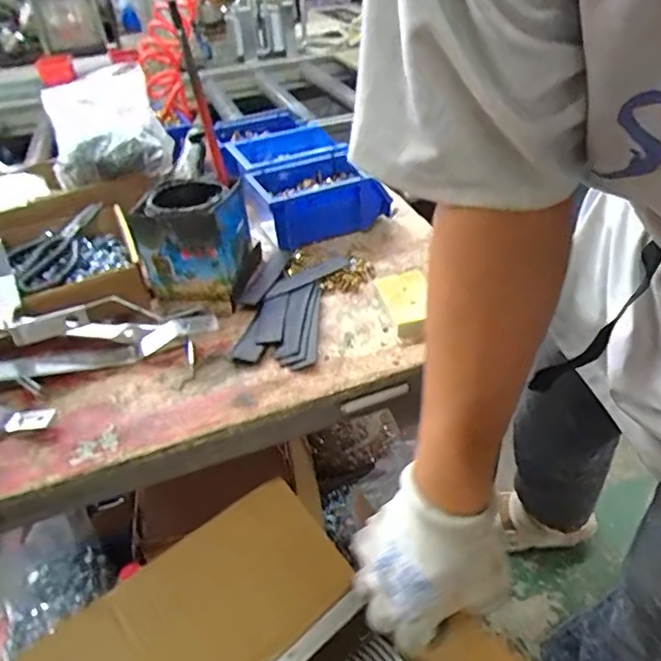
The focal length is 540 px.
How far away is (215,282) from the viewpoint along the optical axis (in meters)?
0.574

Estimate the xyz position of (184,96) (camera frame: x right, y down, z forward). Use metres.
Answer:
(-0.252, -0.403, 0.937)

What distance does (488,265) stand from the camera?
0.356 meters

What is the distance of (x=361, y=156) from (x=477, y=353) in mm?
148

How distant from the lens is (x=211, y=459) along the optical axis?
46.5cm

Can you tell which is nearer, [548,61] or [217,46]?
[548,61]

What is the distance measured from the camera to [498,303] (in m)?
0.359

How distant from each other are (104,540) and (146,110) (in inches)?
27.43

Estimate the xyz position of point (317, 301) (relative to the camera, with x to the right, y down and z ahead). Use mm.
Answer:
(-14, -30, 560)

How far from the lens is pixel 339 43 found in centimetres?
173.3

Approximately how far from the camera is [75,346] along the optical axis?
1.723 feet

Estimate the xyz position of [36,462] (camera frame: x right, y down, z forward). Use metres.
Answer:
(-0.231, 0.104, 0.427)

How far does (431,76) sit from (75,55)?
6.757 ft

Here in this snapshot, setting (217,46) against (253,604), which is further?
(217,46)

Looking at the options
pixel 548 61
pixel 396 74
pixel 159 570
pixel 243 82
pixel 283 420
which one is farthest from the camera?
pixel 243 82

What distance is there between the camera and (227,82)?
1641 millimetres

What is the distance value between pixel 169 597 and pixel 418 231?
0.483 meters

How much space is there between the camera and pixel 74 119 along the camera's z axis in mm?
811

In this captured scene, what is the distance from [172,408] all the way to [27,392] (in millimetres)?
136

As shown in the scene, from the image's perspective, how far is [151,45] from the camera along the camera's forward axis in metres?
0.885

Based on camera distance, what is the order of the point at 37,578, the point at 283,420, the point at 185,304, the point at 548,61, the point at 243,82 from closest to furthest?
1. the point at 548,61
2. the point at 283,420
3. the point at 185,304
4. the point at 37,578
5. the point at 243,82

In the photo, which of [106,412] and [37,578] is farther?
[37,578]

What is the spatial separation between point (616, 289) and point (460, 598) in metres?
0.286
